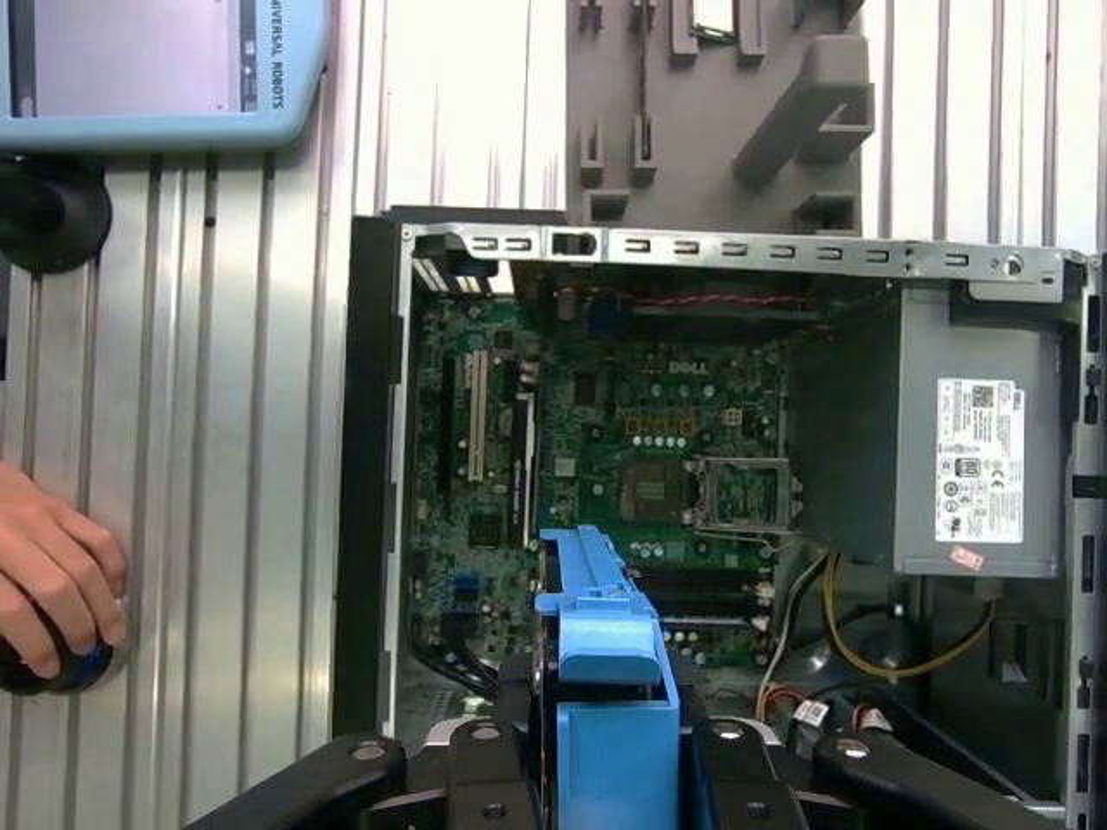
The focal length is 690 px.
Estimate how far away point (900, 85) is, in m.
0.49
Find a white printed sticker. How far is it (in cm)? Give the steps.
Pixel: (979, 471)
Opposite edges: (979, 541), (981, 380)
Size in the image = √((981 - 979)² + (541 - 380)²) = 161 px
Real size ≈ 7.7 cm
Distance from the camera = focal length · real size / size in the image = 690 · 7.7 / 161 = 33.0 cm
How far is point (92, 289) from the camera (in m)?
0.48
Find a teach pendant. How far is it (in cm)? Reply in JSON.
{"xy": [156, 70], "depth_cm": 45.4}
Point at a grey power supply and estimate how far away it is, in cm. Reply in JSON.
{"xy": [858, 434], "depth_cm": 36.5}
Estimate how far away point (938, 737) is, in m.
0.40
